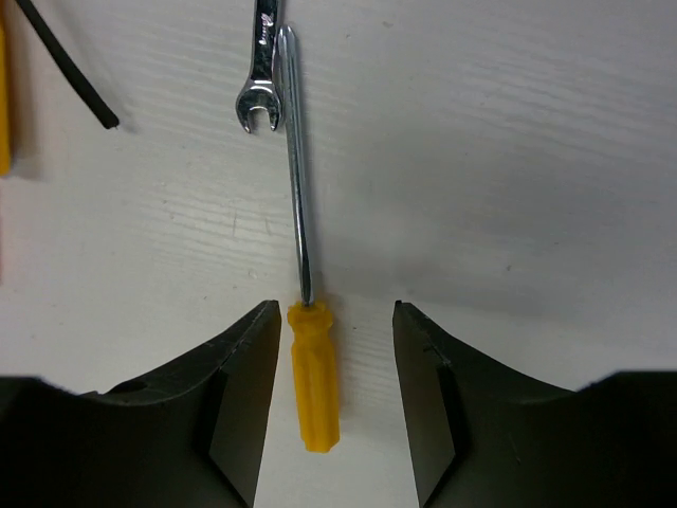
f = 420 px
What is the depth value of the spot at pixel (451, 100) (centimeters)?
13.1 centimeters
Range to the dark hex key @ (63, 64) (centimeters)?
13.8 centimeters
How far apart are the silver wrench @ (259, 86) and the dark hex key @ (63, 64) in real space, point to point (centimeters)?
6.7 centimeters
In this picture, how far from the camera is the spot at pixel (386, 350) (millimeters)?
173 millimeters
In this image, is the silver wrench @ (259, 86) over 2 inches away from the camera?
yes
